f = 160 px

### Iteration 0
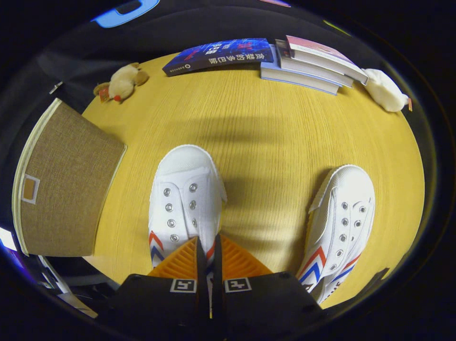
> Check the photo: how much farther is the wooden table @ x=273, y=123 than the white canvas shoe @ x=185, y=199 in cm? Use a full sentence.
The offset in depth of the wooden table @ x=273, y=123 relative to the white canvas shoe @ x=185, y=199 is 7.4 centimeters.
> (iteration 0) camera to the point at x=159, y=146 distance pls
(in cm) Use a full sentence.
The estimated depth of the point at x=159, y=146 from the camera is 23.2 centimeters.
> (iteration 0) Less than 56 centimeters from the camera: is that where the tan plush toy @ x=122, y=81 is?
yes

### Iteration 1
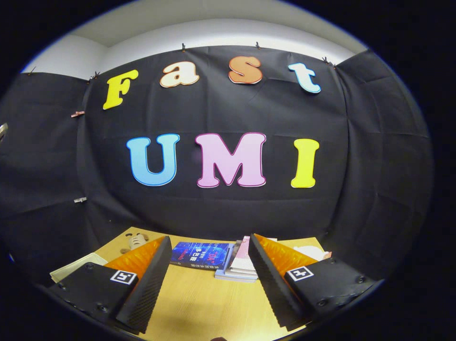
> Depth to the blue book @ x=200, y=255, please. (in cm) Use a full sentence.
Along the camera's viewing axis, the blue book @ x=200, y=255 is 55.5 centimeters out.
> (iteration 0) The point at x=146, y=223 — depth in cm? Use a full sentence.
The scene depth at the point at x=146, y=223 is 18.7 centimeters.
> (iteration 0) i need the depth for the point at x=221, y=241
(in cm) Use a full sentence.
The point at x=221, y=241 has a depth from the camera of 12.5 centimeters.
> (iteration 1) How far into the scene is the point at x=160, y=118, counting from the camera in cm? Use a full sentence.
The camera's distance to the point at x=160, y=118 comes out to 78.6 centimeters.
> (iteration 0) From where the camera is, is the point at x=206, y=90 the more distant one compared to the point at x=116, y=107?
no
